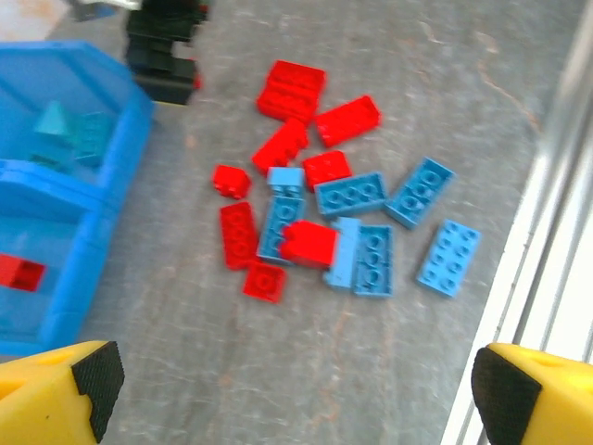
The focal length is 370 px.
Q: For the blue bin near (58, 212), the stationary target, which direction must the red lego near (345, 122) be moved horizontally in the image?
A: left
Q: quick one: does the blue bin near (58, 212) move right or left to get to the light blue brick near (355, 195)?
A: right
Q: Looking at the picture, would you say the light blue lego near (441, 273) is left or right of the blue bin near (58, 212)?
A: right
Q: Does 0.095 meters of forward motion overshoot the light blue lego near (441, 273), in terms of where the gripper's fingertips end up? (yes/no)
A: No.
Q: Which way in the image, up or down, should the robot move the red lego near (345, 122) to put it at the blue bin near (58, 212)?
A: down
